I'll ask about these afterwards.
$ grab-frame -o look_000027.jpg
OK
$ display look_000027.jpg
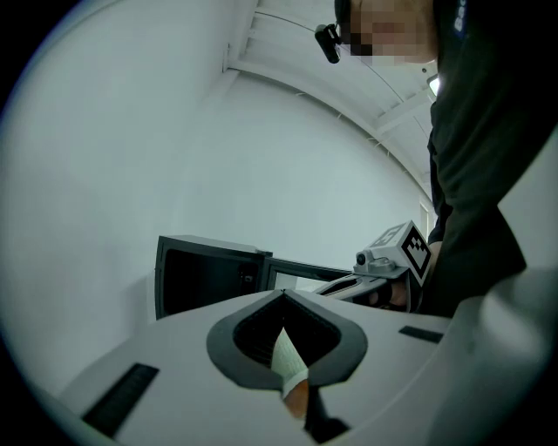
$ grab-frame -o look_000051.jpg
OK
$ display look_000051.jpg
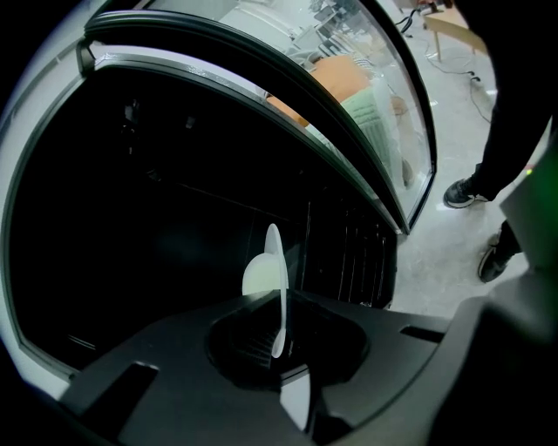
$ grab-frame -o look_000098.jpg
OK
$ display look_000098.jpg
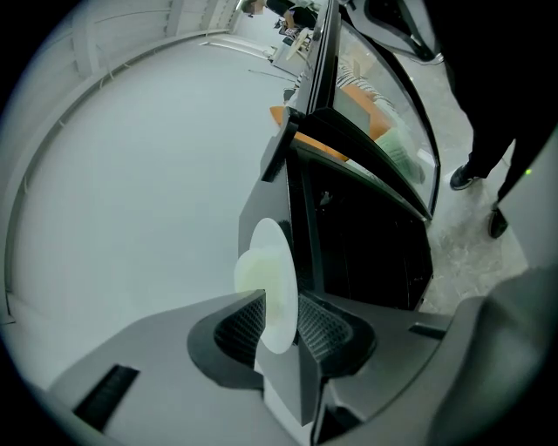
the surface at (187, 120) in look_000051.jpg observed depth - 12.9 centimetres
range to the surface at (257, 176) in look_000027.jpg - 101.0 centimetres
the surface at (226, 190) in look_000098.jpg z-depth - 65.3 centimetres
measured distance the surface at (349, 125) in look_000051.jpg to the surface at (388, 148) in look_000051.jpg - 29.2 centimetres
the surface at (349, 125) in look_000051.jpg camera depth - 13.6 centimetres
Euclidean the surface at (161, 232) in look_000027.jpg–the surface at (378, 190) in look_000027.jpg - 239.9 centimetres
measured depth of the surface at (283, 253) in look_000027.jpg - 105.7 centimetres
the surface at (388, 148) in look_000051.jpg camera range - 29.2 centimetres
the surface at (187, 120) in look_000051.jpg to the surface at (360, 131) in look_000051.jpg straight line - 24.0 centimetres
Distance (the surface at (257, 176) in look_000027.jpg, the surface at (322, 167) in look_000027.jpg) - 67.2 centimetres
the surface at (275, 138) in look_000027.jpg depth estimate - 108.2 centimetres
